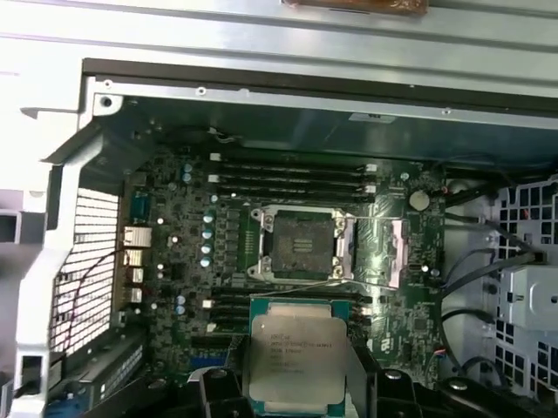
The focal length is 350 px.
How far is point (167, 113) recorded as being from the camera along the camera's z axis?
23.0cm

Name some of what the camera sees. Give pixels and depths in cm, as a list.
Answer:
- silvery cpu [296,357]: 15.3 cm
- open socket [301,245]: 33.4 cm
- motherboard [409,305]: 34.1 cm

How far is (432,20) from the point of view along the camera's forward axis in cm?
37.3

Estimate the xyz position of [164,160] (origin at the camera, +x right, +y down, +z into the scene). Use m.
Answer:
(-0.109, -0.051, 0.332)

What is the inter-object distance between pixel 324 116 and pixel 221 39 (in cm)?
21.2

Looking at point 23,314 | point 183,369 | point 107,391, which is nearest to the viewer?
point 23,314

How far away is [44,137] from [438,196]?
33.1 cm

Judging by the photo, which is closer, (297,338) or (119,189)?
(297,338)

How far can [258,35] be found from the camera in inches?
14.21

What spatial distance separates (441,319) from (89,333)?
1.016 feet

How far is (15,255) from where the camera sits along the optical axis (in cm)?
33.5

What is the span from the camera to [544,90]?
0.373 meters

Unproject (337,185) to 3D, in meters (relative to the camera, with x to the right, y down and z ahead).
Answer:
(0.059, -0.027, 0.338)

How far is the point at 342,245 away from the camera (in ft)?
1.089

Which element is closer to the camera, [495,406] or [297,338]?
[495,406]

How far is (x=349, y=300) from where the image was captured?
33.5 cm

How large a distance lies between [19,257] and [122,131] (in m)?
0.214

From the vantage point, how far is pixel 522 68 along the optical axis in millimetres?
373
